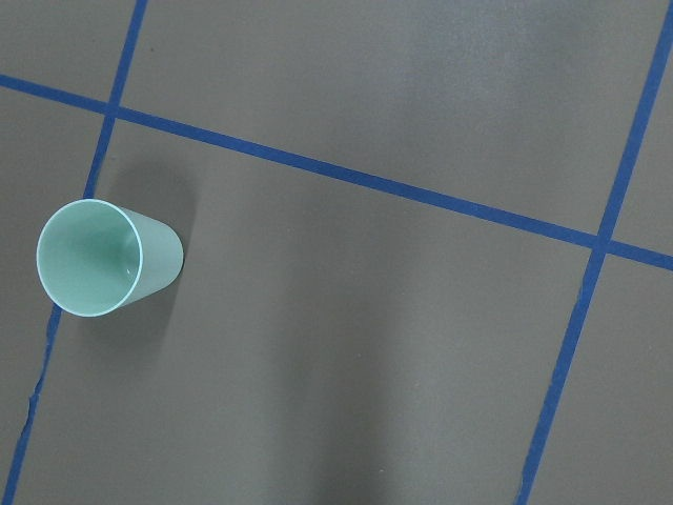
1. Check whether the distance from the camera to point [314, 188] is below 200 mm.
nope
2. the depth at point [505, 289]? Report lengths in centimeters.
36.9 cm
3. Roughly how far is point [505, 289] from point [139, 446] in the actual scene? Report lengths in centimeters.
32.7 cm
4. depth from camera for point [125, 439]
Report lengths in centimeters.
41.1 cm
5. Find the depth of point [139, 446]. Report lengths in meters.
0.409 m
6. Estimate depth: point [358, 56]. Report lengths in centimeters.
38.1 cm
